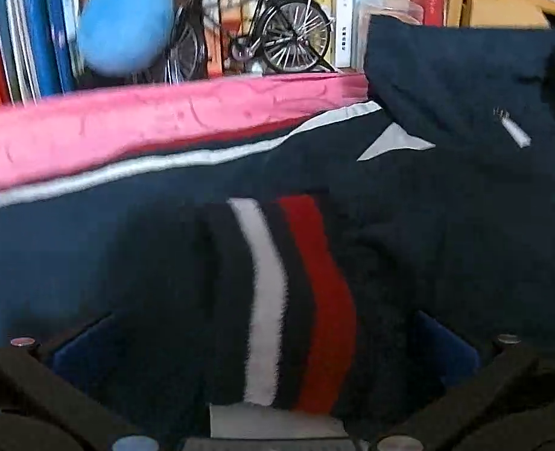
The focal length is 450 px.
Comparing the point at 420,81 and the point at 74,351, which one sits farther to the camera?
the point at 420,81

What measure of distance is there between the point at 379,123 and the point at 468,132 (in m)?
0.05

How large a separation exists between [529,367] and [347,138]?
171mm

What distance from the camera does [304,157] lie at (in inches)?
8.71

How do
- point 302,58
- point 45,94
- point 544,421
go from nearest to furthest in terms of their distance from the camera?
point 544,421 < point 45,94 < point 302,58

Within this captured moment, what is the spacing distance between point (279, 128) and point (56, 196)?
13.0 centimetres

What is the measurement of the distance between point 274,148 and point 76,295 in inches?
4.85

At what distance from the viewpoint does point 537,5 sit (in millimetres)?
317

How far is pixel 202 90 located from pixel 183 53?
0.04 metres

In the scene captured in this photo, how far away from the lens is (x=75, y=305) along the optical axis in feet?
0.49

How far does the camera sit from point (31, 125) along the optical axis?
0.27m

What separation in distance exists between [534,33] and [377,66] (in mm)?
136

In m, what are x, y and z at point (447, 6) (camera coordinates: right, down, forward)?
(0.141, -0.179, 0.321)

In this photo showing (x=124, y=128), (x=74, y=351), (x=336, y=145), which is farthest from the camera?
(x=124, y=128)

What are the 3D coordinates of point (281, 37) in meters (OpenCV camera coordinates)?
(0.004, -0.152, 0.343)

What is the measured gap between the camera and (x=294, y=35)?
13.61 inches

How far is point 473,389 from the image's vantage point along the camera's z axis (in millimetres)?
76

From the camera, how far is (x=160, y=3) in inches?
10.69

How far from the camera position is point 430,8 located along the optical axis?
0.32 metres

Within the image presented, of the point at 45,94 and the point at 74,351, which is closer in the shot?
the point at 74,351

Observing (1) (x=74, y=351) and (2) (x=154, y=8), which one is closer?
(1) (x=74, y=351)

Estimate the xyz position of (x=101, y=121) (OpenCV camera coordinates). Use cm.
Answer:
(-11.5, -6.7, 27.3)

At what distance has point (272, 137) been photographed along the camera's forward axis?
0.807 ft
